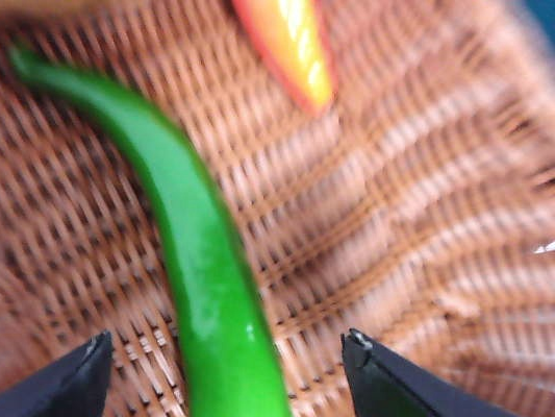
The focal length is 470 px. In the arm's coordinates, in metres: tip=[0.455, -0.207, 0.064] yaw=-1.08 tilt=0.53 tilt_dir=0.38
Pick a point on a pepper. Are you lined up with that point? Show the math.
Pepper: at (202, 283)
Spot straight below the gripper: (229, 346)
Error right in the image ≈ -0.007 m
Error up in the image ≈ 0.019 m
Image right, in the arm's axes = (cos(yaw), sin(yaw)) = (cos(-1.08), sin(-1.08)) = (0.471, -0.882)
Image up, in the arm's axes = (-sin(yaw), cos(yaw)) = (0.882, 0.471)
Move = error right * image right + error up * image up = -0.007 * (0.471, -0.882) + 0.019 * (0.882, 0.471) = (0.013, 0.015) m
New position = tip + move = (0.455, -0.207) + (0.013, 0.015) = (0.468, -0.192) m
Distance to move = sqrt(0.013^2 + 0.015^2) = 0.01985 m
Lined up (within 0.02 m)? 0.01985 < 0.02, so yes
